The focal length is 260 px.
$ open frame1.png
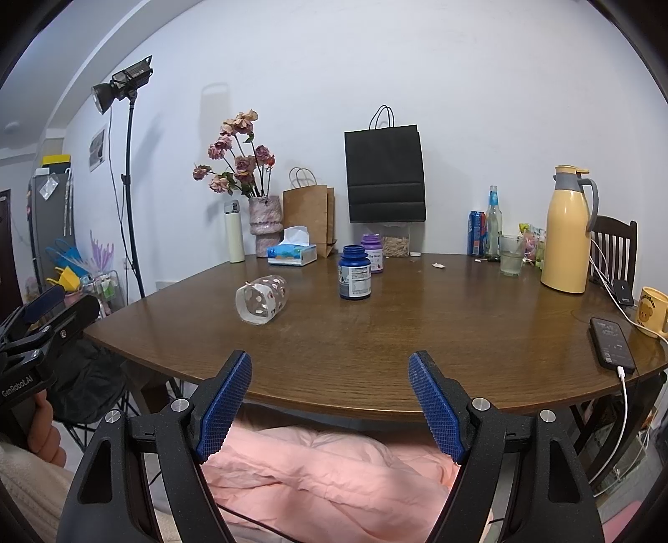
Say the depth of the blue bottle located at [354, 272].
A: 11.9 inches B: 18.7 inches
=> B
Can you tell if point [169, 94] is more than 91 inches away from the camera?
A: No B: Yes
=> A
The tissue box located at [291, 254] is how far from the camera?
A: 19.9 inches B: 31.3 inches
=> B
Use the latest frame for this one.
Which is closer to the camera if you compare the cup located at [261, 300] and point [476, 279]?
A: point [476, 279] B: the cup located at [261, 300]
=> B
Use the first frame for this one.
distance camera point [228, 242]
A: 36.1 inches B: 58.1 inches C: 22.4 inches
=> A
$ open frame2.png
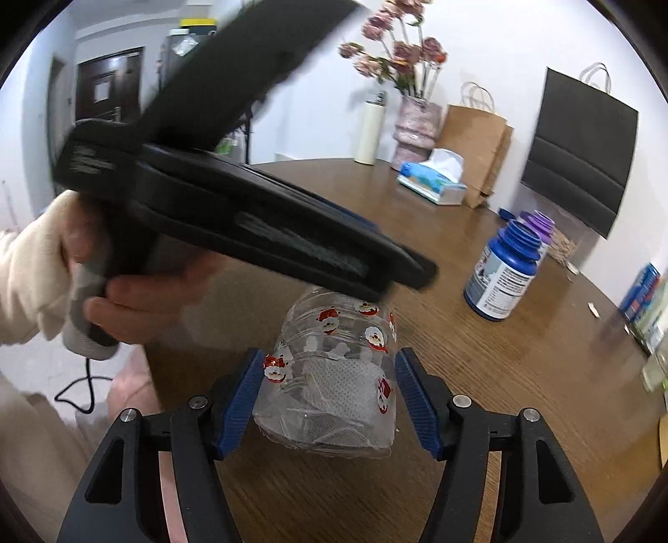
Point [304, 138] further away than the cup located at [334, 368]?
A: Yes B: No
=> A
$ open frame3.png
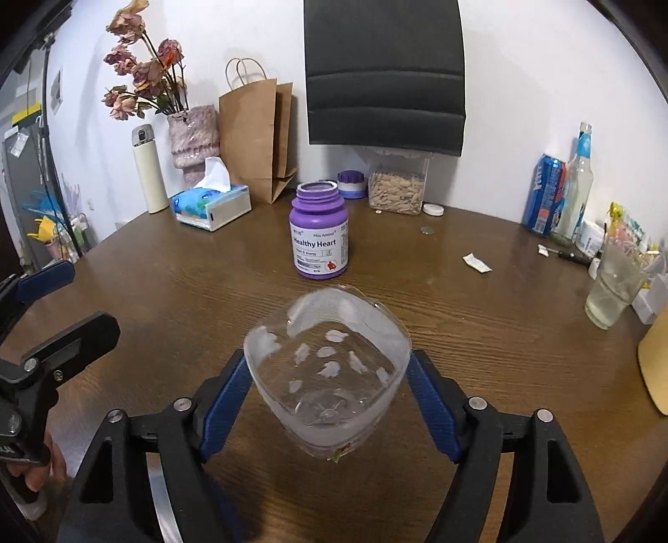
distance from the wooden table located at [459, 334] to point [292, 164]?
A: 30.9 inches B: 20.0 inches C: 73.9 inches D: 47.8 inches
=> B
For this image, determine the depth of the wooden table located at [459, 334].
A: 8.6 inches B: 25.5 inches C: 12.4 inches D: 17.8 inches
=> A
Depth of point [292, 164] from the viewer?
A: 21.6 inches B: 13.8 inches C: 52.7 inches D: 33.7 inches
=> A
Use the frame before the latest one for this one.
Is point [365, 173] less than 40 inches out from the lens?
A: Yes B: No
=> A
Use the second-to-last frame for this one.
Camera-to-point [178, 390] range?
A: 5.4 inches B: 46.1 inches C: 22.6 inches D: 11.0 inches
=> A
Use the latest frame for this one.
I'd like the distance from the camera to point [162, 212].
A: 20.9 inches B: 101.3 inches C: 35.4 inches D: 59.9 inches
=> A
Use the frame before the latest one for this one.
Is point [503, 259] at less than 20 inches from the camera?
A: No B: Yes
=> B
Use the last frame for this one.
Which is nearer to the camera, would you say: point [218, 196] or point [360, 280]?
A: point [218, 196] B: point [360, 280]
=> B
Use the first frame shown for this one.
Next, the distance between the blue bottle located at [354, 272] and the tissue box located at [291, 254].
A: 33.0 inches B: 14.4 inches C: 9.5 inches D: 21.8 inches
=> B
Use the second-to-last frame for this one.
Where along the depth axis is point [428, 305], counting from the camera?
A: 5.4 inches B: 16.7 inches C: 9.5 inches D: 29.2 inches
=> C
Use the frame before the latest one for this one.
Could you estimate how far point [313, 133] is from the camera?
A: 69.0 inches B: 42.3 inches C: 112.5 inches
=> B
